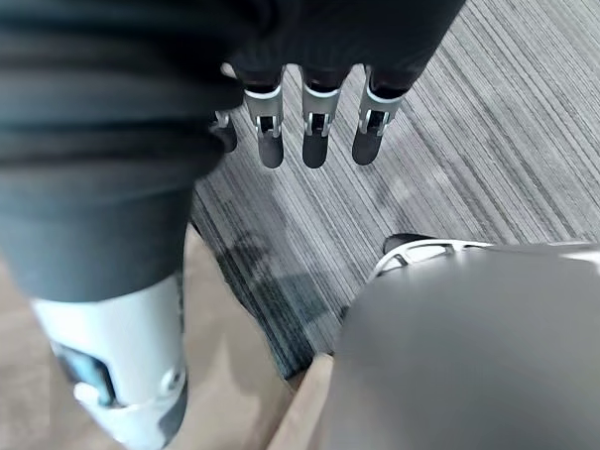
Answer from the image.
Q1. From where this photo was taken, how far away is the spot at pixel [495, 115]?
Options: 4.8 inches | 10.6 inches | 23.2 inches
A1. 23.2 inches

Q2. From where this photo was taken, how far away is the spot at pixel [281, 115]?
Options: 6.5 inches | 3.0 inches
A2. 6.5 inches

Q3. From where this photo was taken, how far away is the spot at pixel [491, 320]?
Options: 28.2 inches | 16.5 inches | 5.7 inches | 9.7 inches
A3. 5.7 inches

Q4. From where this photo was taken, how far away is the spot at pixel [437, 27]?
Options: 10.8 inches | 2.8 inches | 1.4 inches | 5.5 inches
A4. 2.8 inches

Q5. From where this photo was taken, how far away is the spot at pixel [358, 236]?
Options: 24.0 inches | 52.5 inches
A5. 24.0 inches

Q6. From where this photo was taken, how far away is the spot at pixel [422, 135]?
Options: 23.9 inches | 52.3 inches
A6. 23.9 inches

